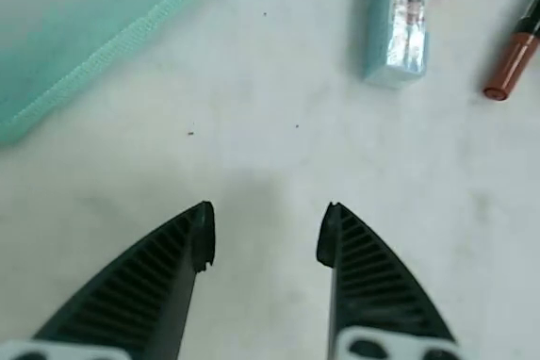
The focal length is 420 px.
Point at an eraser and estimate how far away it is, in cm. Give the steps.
Pixel: (400, 12)
Edges: (369, 10), (427, 15)
Apparent span = √((427 − 369)² + (15 − 10)²) = 58 px
Real span ≈ 2.6 cm
Distance from the camera = focal length × real span ÷ apparent span = 420 × 2.6 ÷ 58 = 18.8 cm
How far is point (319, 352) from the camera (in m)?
0.170
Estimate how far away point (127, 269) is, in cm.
10.8
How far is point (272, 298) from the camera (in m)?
0.172
